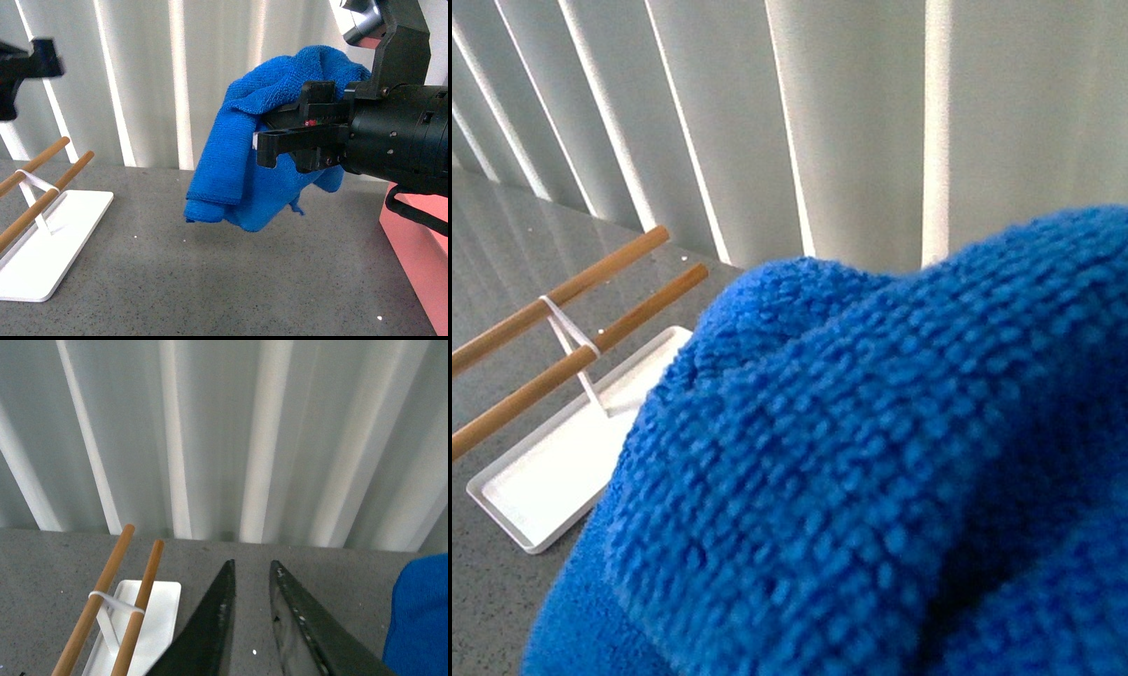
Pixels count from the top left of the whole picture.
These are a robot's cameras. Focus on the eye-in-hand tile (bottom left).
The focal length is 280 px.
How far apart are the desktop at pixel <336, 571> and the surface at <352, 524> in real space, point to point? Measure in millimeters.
roughly 108 millimeters
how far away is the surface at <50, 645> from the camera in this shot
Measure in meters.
roughly 0.405 meters
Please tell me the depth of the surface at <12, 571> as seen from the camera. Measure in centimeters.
roughly 51.8 centimeters
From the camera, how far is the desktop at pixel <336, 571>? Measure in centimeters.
roughly 55.8 centimeters
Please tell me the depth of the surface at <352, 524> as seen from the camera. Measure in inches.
roughly 23.1 inches
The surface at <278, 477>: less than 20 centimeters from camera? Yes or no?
no
